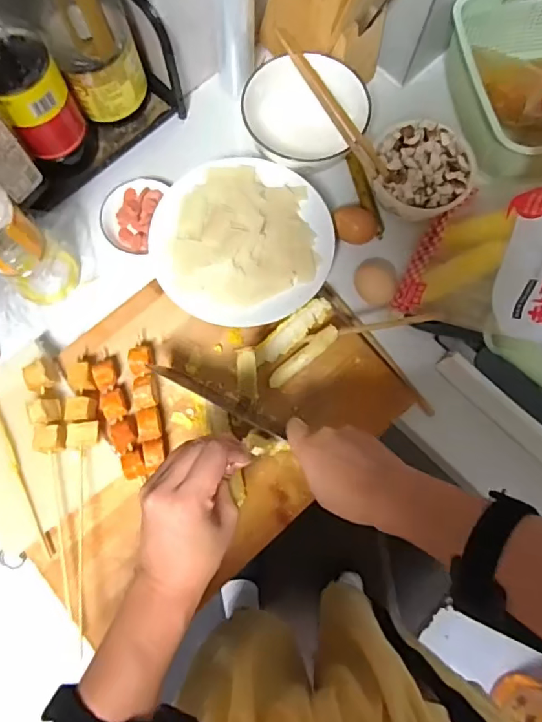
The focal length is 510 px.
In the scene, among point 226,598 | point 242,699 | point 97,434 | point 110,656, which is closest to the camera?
point 110,656

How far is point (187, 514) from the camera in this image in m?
0.342

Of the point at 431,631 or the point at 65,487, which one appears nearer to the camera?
the point at 65,487

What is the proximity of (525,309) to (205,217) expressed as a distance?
0.350 meters

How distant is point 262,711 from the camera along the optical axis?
0.433 metres

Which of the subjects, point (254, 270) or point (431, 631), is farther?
point (431, 631)

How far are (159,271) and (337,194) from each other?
252 mm

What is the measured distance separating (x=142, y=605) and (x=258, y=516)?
208 millimetres

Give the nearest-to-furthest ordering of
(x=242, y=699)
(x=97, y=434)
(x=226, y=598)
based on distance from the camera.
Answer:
(x=242, y=699) < (x=97, y=434) < (x=226, y=598)

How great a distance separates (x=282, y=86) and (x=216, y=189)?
165 millimetres

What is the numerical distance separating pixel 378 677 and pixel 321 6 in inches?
26.45

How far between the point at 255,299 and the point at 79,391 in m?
0.213

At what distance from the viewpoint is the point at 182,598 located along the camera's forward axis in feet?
1.175

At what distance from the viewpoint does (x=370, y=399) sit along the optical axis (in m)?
0.582

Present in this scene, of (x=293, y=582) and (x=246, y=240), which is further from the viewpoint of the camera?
(x=293, y=582)

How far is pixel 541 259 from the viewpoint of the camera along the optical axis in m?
0.506

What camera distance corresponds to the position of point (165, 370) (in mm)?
573

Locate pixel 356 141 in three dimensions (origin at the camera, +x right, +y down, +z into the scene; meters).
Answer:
(0.098, -0.253, 0.574)

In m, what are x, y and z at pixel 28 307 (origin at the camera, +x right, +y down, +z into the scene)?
(-0.290, -0.064, 0.608)

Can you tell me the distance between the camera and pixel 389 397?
1.916ft

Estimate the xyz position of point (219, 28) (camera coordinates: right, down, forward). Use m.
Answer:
(-0.060, -0.391, 0.574)

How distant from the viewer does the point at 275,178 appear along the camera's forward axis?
1.957 ft

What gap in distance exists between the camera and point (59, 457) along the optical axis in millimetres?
550
